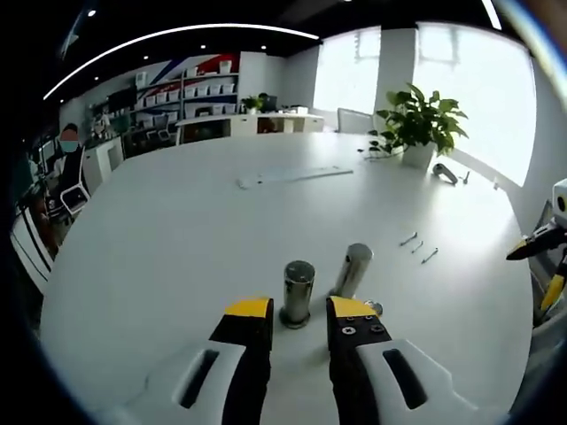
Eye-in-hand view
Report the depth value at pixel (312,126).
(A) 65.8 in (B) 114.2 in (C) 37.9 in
(B)

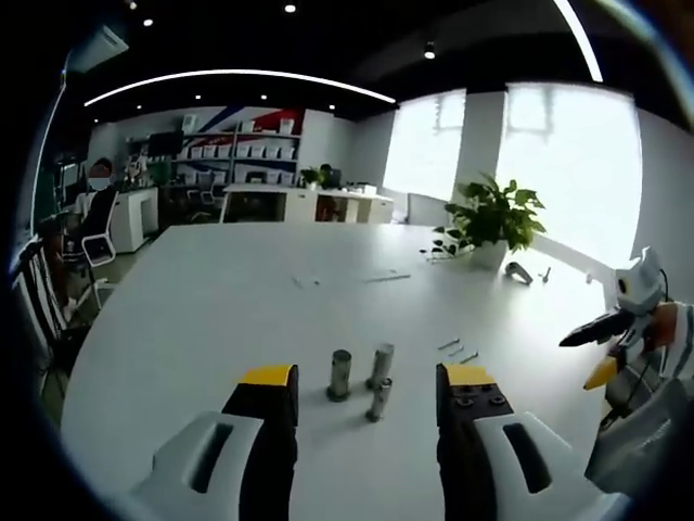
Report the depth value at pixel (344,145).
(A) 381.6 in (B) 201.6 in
(B)

